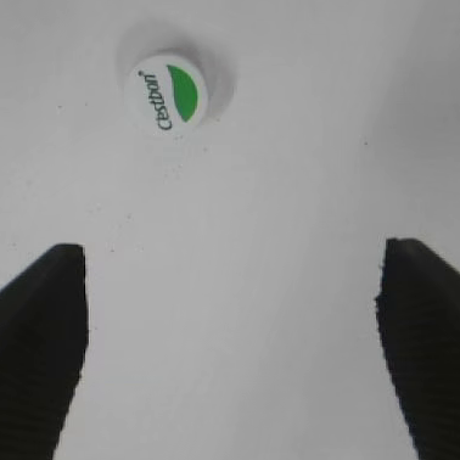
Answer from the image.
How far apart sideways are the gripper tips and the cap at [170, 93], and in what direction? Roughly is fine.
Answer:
left 2 cm
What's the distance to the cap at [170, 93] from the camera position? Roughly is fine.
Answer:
21 cm
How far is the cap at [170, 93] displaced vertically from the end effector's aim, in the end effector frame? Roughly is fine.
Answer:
up 1 cm
